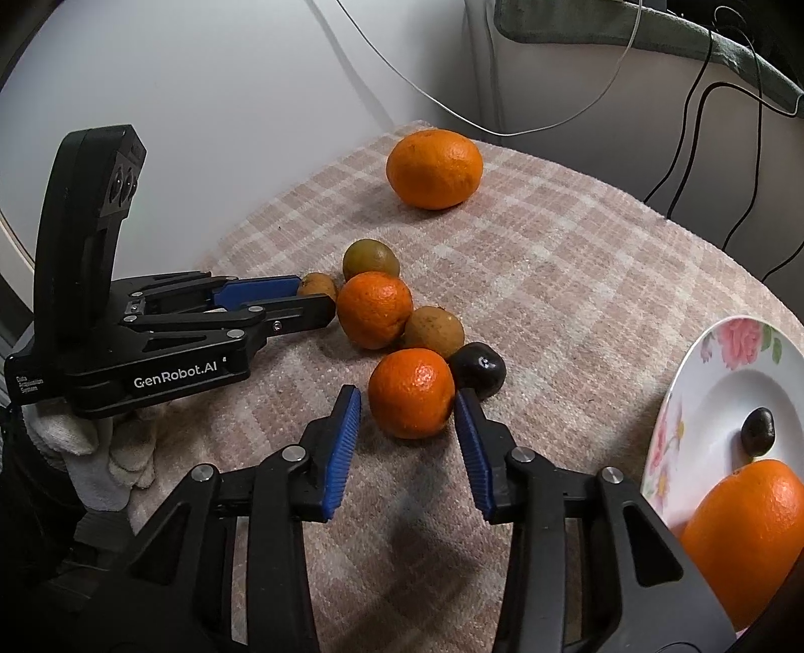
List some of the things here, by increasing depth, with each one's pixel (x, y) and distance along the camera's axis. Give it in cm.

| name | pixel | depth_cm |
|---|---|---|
| orange fruit | [411, 392] | 11.0 |
| black olive-like fruit | [477, 366] | 12.4 |
| orange fruit | [374, 308] | 14.1 |
| orange fruit | [433, 169] | 19.0 |

